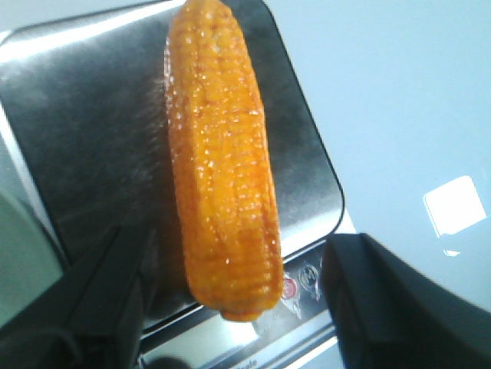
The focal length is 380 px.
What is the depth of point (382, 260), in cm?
9.3
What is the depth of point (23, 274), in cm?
17.4
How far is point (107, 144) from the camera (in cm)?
17.0
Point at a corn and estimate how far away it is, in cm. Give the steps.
Location: (225, 199)
Endpoints: (172, 166), (267, 154)
Size in pixels = √((267 − 172)² + (166 − 154)²) = 96 px
Actual size ≈ 4.0 cm
Depth = focal length × actual size / size in pixels = 380 × 4.0 / 96 = 15.8 cm
